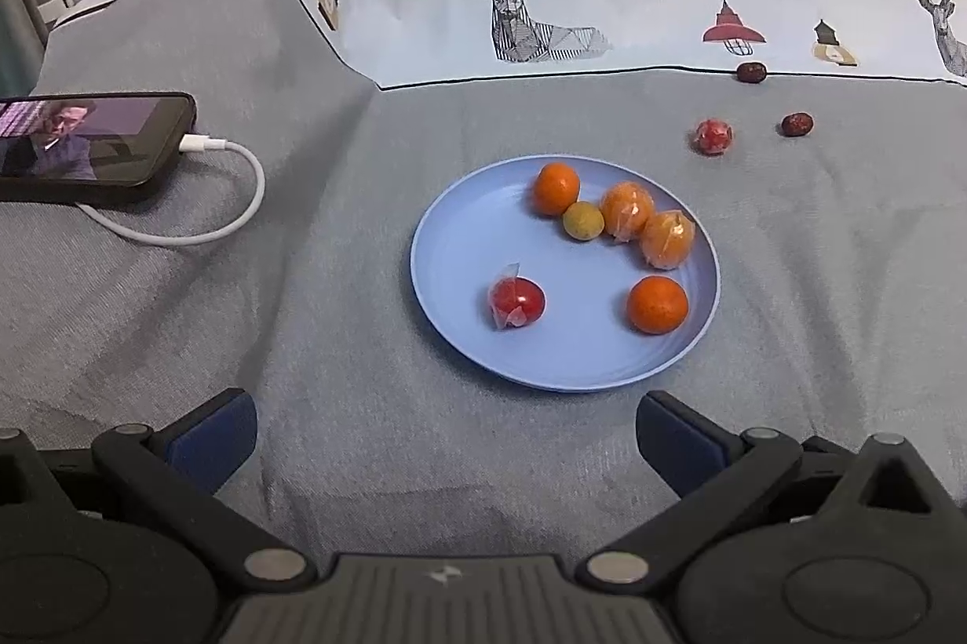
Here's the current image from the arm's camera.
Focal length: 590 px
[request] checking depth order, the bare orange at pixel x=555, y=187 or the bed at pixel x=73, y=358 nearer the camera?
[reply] The bed
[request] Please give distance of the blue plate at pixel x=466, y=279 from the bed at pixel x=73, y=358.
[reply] 24.5 cm
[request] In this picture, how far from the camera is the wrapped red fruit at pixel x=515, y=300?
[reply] 34.0 cm
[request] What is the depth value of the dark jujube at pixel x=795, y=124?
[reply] 45.8 cm
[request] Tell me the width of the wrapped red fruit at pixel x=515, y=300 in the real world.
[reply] 3.3 cm
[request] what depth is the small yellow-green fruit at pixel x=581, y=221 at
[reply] 38.7 cm
